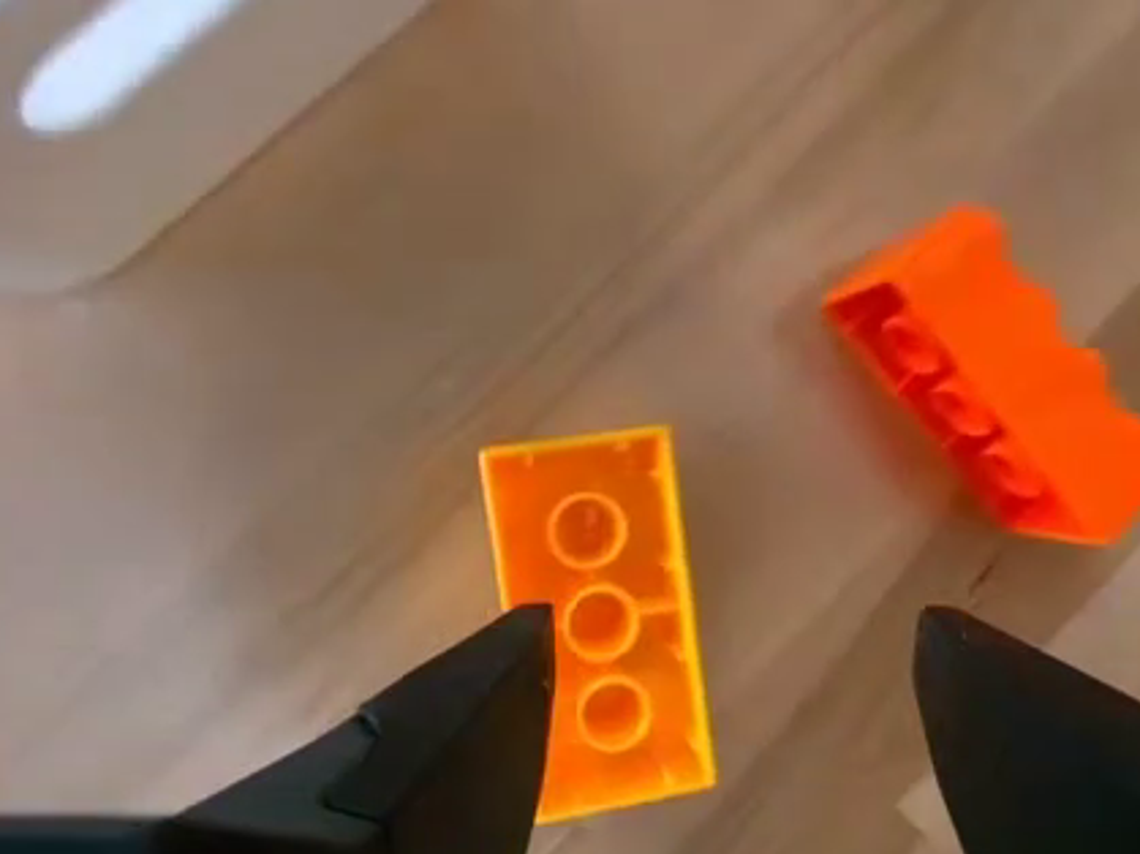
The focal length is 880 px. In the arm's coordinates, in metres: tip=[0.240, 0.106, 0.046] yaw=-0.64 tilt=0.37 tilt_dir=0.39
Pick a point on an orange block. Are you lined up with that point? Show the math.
Orange block: at (583, 504)
Where the gripper would land: (686, 604)
Error right in the picture: about -0.016 m
Error up in the picture: about 0.017 m
Picture right, in the arm's axes = (cos(yaw), sin(yaw)) = (cos(-0.64), sin(-0.64)) = (0.802, -0.597)
Picture up, in the arm's axes = (-sin(yaw), cos(yaw)) = (0.597, 0.802)
Move = error right * picture right + error up * picture up = -0.016 * (0.802, -0.597) + 0.017 * (0.597, 0.802) = (-0.003, 0.023) m
Goal = tip + move = (0.240, 0.106) + (-0.003, 0.023) = (0.237, 0.129) m
Length of the move = sqrt((-0.003)^2 + 0.023^2) = 0.023 m
Lined up (within 0.02 m)? 0.023 >= 0.02, so no
